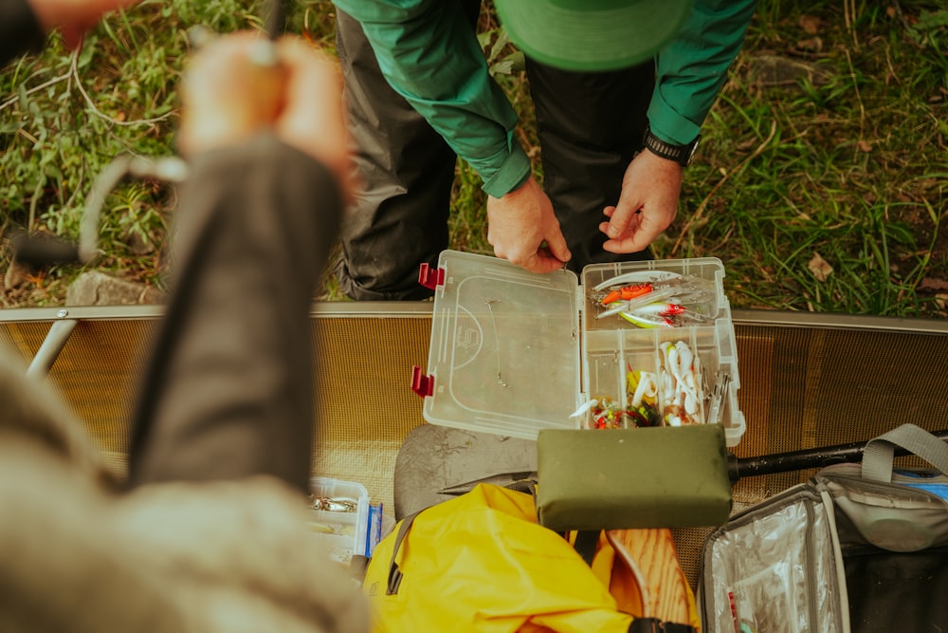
I'd like the real length of the clear plastic tackle box at column 580, row 347, please. Measure in centimeters. Round it. Don't use digits. thirty-seven centimetres
What distance separates the olive green case at column 631, row 477 from the wristwatch at column 670, row 149 in centimeters? Round it. Don't use digits. forty-one centimetres
How long is the rock at column 109, row 291 at its longest point in centimeters? Round it. Don't use digits. fifteen centimetres
What distance is the rock at column 109, row 291 from the camera at in centimeters? Round it. Don't use digits. one hundred seventy-six centimetres
From the image, estimate how long the olive green case really is. Measure in centimeters. Round it. Don't use digits. nineteen centimetres
Work out whether the wristwatch or the olive green case is the more distant one. the wristwatch
